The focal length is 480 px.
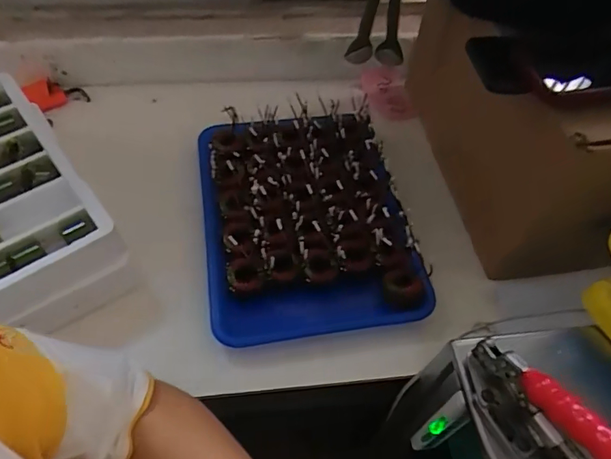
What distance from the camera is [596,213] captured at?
0.48 meters

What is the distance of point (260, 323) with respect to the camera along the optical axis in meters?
0.52

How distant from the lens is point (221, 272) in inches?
21.48

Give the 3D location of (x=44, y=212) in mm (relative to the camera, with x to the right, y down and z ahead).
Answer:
(-276, -18, 506)

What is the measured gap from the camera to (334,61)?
2.538 ft

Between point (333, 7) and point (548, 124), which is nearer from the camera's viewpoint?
point (548, 124)

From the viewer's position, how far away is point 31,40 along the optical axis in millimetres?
687

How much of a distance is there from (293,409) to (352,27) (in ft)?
2.28

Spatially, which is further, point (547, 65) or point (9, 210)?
point (9, 210)

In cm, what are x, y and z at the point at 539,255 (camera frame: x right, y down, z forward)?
(27.0, 3.0, 55.1)

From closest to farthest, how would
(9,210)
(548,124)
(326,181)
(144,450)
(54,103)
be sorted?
(144,450), (548,124), (9,210), (326,181), (54,103)

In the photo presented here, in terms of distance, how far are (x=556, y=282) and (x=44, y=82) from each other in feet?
2.46

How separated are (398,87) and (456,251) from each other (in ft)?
1.05

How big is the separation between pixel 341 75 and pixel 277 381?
1.694 ft

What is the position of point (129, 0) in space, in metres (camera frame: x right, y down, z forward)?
(-0.266, -0.347, 0.725)

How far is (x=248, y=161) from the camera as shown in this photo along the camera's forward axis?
644mm

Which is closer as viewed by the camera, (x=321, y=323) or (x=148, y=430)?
(x=148, y=430)

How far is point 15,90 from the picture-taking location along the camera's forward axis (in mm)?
597

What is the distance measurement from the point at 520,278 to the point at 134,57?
63.3 cm

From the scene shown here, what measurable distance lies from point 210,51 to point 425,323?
0.52 m

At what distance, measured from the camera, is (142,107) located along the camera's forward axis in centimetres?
74.8

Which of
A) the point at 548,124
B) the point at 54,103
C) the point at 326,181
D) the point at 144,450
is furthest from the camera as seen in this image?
the point at 54,103

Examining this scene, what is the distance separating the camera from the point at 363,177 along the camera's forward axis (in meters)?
0.61
